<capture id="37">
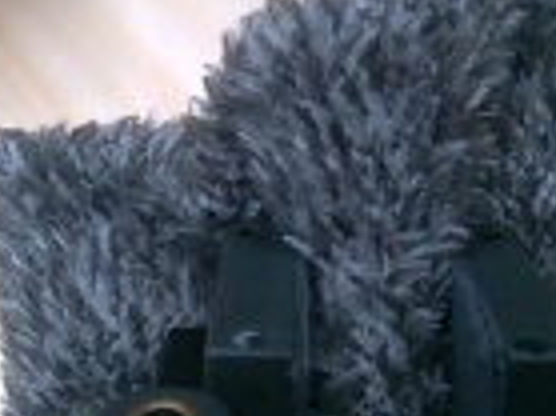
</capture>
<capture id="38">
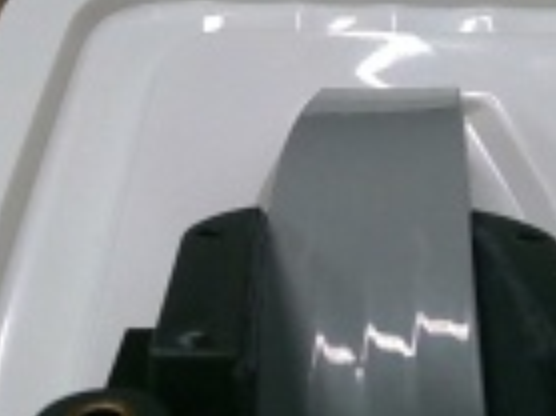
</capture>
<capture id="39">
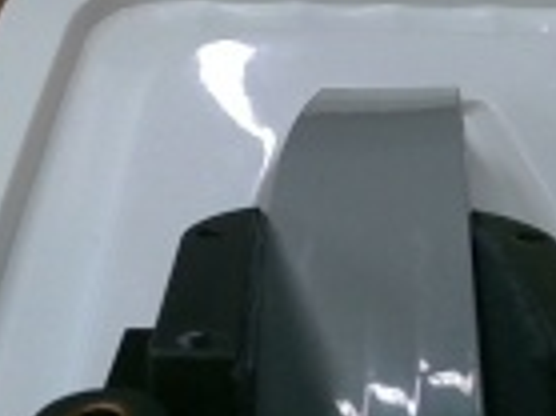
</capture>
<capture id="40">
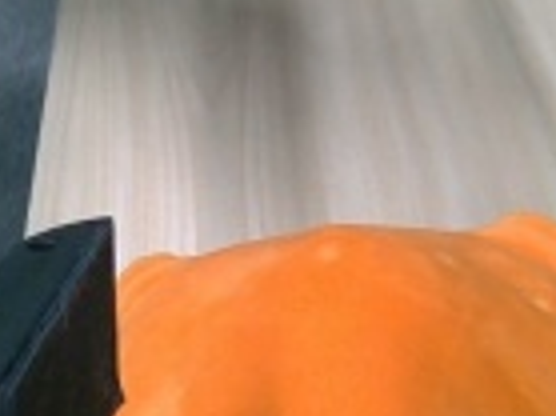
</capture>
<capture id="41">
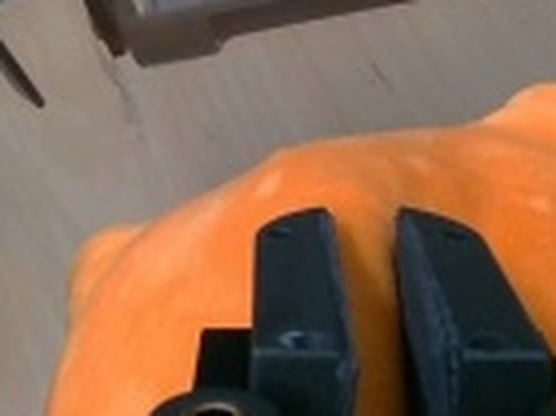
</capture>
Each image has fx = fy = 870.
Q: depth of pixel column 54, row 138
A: roughly 170 mm
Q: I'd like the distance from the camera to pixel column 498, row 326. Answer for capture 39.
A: roughly 85 mm
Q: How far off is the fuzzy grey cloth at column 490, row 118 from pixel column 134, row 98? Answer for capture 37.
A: roughly 171 mm
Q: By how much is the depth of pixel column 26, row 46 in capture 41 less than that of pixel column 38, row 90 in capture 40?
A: 1299 mm
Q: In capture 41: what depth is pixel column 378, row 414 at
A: roughly 89 mm
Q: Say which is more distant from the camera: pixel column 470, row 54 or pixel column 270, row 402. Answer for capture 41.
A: pixel column 470, row 54
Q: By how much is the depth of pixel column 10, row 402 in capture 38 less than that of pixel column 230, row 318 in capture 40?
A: 48 mm
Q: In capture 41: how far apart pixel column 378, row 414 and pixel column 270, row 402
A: roughly 19 mm
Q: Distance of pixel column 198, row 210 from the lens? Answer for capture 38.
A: roughly 147 mm
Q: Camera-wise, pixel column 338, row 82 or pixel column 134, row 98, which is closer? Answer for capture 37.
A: pixel column 338, row 82
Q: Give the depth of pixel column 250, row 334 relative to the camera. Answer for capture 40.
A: roughly 156 mm
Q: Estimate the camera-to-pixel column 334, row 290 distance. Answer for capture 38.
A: roughly 88 mm
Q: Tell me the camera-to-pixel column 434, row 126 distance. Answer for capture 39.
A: roughly 107 mm
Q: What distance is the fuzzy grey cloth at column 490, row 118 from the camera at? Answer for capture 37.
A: roughly 90 mm
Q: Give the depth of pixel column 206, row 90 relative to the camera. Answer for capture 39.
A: roughly 170 mm
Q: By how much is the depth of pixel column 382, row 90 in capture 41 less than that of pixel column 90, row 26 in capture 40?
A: 99 mm
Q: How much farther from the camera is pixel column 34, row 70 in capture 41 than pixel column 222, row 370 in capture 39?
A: 90 mm
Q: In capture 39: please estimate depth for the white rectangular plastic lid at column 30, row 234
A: roughly 146 mm
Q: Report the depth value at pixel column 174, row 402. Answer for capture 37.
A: roughly 71 mm
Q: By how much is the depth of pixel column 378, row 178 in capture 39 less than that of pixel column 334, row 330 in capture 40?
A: 49 mm
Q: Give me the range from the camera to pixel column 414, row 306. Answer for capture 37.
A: roughly 86 mm
